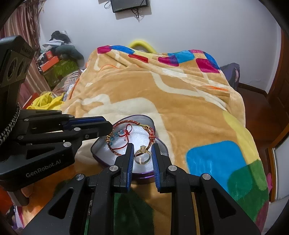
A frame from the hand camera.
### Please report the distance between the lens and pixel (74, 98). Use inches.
12.1 inches.

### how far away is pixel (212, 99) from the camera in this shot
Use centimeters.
25.0 centimeters.

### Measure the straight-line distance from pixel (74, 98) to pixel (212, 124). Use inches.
14.8 inches.

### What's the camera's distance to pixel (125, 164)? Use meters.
0.085 meters.

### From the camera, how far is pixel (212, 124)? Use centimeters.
16.9 centimeters.

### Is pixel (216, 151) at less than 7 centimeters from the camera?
No.

